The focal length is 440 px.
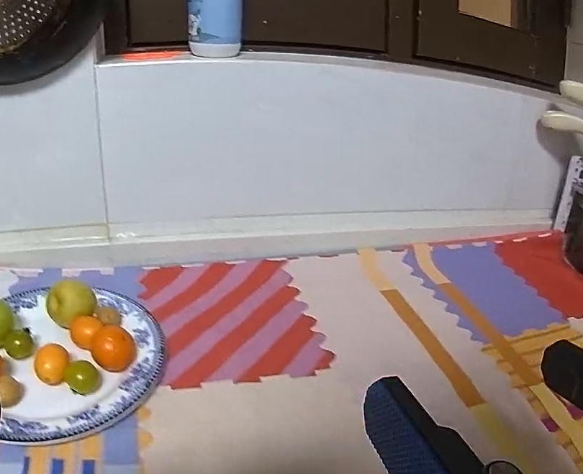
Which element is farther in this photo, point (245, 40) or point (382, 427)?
point (245, 40)

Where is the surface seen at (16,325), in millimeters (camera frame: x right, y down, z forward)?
(-273, 90, 377)

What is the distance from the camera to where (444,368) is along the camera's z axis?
0.40m

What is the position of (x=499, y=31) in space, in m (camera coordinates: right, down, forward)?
(0.348, -0.316, 0.593)

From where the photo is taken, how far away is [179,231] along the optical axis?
0.51m

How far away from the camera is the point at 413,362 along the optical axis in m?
0.41

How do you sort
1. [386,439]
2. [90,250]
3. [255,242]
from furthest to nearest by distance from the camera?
[255,242] → [90,250] → [386,439]

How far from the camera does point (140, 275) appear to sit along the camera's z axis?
486 millimetres

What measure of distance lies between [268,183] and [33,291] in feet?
0.97

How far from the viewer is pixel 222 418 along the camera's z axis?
0.33 m

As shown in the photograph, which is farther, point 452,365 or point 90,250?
point 90,250

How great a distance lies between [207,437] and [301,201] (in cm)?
31.5

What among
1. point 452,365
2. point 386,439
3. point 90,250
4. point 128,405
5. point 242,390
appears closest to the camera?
point 386,439

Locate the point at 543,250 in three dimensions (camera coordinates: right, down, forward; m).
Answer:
(0.426, 0.017, 0.652)

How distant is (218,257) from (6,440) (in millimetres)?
323

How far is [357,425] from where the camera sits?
334 millimetres

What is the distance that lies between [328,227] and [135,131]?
0.855ft

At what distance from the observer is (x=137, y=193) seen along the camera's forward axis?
18.75 inches

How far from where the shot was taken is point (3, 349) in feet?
1.12

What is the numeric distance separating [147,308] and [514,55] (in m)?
0.67

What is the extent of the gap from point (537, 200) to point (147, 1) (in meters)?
0.66

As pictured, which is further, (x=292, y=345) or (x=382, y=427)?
(x=292, y=345)

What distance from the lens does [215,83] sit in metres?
0.45
